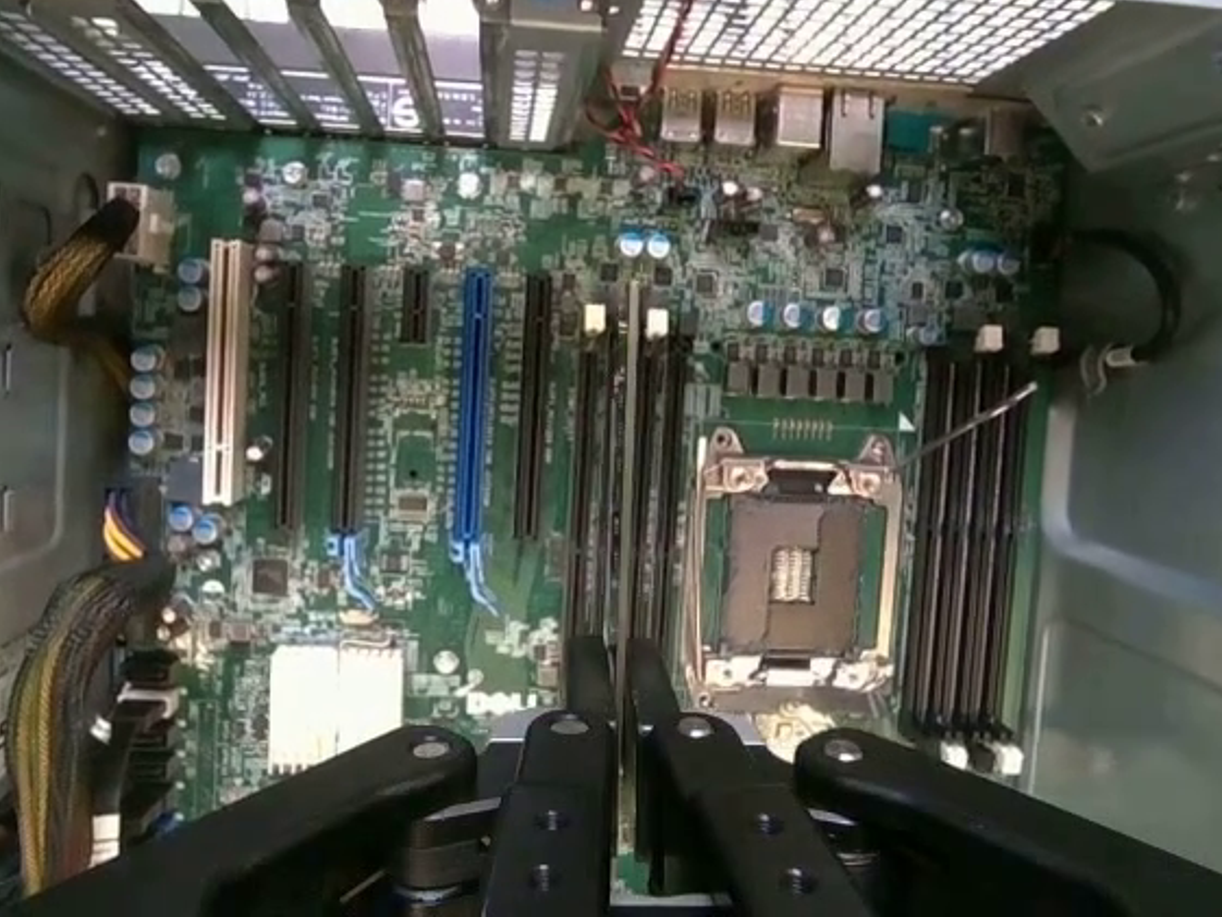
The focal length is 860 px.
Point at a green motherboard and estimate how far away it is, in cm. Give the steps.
Position in the image: (639, 319)
Endpoints: (134, 474), (905, 456)
Size in the image = √((905 - 134)² + (474 - 456)²) = 771 px
True size ≈ 26.9 cm
Distance = focal length · true size / size in the image = 860 · 26.9 / 771 = 30.0 cm
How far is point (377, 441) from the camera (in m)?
0.30
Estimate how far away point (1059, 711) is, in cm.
29.7
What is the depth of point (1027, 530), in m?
0.31
